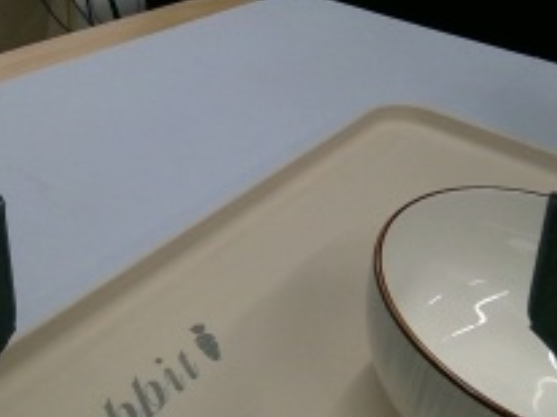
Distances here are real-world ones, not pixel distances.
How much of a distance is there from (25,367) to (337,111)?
0.930 ft

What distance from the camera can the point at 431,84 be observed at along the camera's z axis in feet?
1.570

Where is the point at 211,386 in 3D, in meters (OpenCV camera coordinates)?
(-0.026, 0.067, 0.223)

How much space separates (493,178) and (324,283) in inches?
6.02

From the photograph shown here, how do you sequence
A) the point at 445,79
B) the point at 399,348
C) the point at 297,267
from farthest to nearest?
1. the point at 445,79
2. the point at 297,267
3. the point at 399,348

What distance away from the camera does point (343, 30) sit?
22.13 inches

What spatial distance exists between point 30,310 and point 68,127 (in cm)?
16.1

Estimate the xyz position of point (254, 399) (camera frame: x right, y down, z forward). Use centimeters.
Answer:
(-1.0, 7.1, 22.1)

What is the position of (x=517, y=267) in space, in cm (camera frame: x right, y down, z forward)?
(9.1, 2.3, 23.8)

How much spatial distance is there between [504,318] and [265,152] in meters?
0.181

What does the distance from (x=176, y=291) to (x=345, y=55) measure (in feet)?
1.068

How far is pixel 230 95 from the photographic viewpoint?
43.0 centimetres

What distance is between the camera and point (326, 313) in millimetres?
262

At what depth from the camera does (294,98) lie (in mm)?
435

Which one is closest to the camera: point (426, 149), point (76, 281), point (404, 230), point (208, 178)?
point (404, 230)

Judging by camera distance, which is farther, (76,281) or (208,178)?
(208,178)

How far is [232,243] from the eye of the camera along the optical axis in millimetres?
291

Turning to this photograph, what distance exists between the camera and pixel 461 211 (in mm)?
234

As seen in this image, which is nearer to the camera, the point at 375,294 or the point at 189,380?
the point at 375,294

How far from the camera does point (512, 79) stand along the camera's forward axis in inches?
19.81

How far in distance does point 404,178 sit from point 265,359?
0.165 m

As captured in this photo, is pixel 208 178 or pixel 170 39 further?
pixel 170 39

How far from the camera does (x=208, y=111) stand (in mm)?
405
